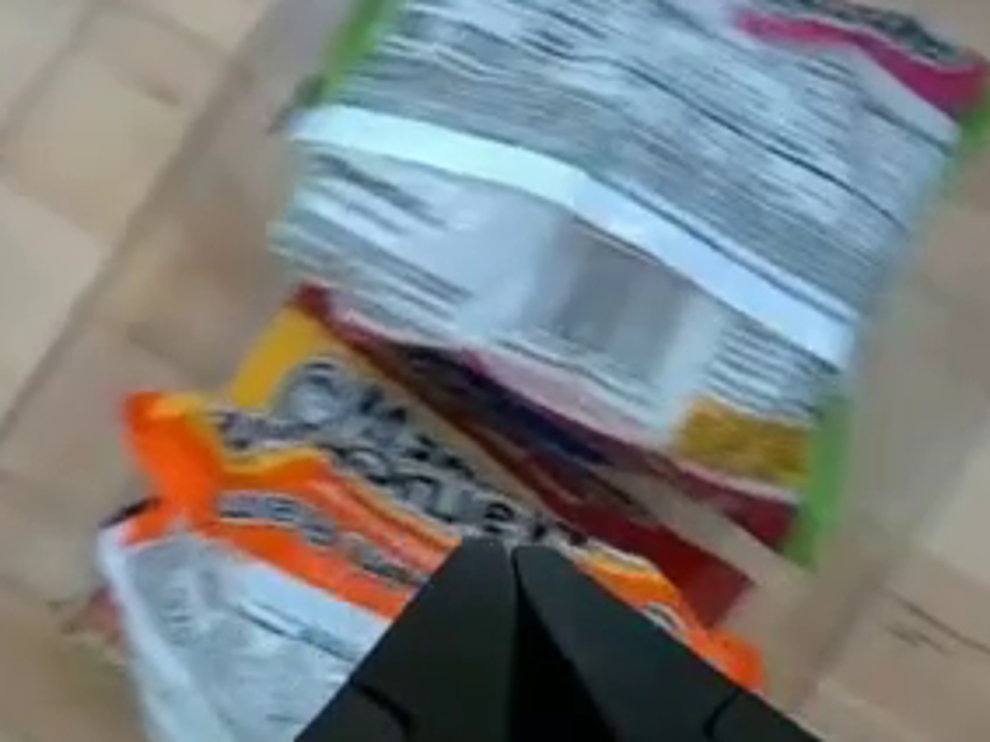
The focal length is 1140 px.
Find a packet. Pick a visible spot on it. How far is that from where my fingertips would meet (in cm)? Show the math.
Where the fingertips would meet: at (518, 593), depth ≈ 10.9 cm
Packet: at (634, 141), depth ≈ 21.1 cm
Forward = object depth - fingertip depth = 21.1 - 10.9 = 10.2 cm
Right of the fingertips ≈ 3.2 cm
Down from the fingertips ≈ -6.6 cm
Straight-line distance = sqrt(forward^2 + right^2 + down^2) = sqrt(10.2^2 + 3.2^2 + (-6.6)^2) = 12.6 cm
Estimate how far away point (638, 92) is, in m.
0.213
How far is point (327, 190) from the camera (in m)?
0.218
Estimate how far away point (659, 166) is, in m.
0.212
